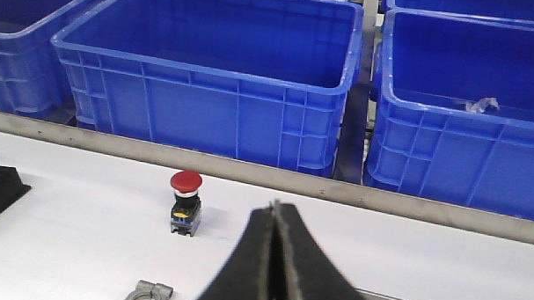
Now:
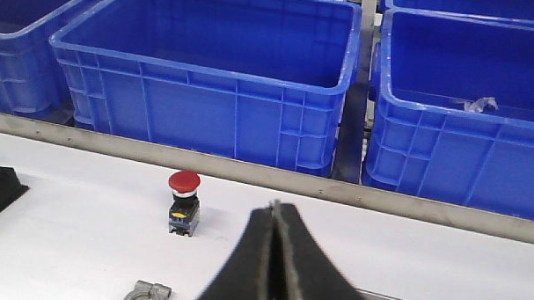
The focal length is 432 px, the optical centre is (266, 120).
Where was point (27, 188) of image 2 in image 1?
[29, 188]
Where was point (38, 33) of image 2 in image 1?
[40, 33]
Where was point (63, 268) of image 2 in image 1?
[65, 268]
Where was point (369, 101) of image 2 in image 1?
[370, 101]
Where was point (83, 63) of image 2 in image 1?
[85, 63]
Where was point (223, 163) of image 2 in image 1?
[225, 163]
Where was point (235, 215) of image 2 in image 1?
[236, 215]
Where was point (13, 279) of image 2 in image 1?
[15, 278]
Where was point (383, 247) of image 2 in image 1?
[384, 247]
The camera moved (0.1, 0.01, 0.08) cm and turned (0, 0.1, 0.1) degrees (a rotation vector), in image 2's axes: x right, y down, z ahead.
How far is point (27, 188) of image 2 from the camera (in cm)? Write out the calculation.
In image 1: (29, 188)
Lens distortion: small
With the camera's turn undone = (29, 188) rotated by (0, -0.1, -0.1) degrees = (28, 188)
Shift in x = 28 − 27 = 1 px, too small to triangulate
Depth ≈ 59.9 cm
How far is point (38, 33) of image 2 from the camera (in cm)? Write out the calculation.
In image 1: (40, 33)
Lens distortion: small
With the camera's turn undone = (40, 33) rotated by (0, -0.1, -0.1) degrees = (39, 33)
Shift in x = 39 − 38 = 1 px, too small to triangulate
Depth ≈ 65.1 cm
